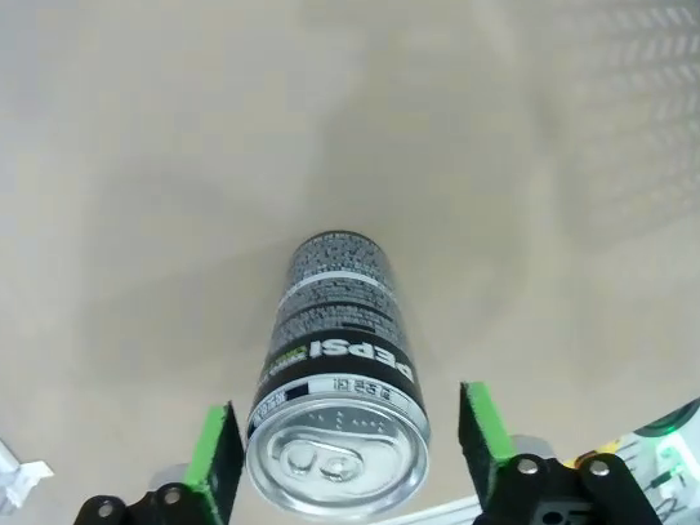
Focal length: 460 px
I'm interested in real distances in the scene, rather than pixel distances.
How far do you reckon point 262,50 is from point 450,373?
Looks like 21.4 centimetres.
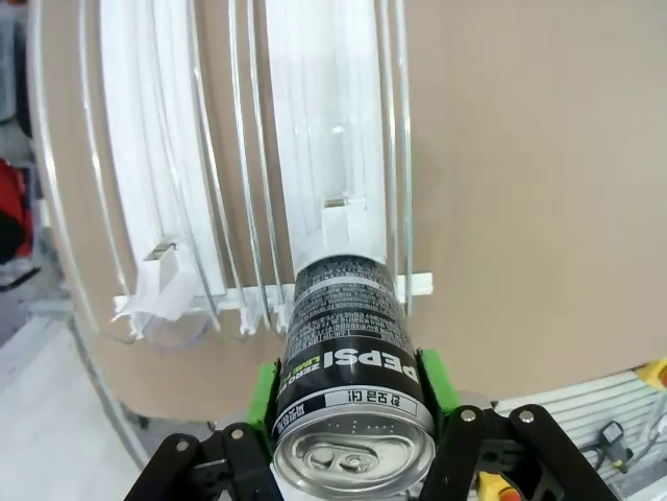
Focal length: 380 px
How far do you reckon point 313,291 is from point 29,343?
Looks like 159.3 centimetres.
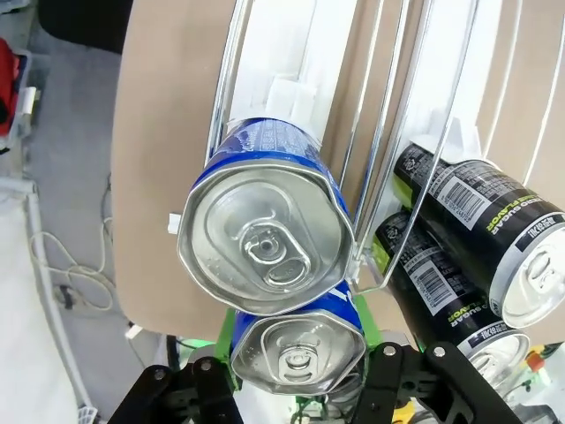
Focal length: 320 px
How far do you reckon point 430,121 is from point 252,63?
Looks like 13.4 centimetres.
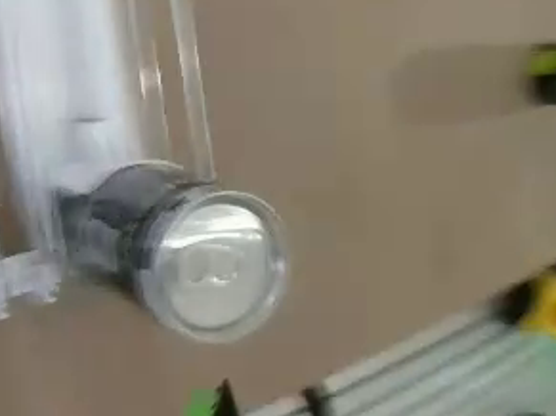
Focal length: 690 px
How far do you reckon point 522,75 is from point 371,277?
Looks like 22.6 centimetres.
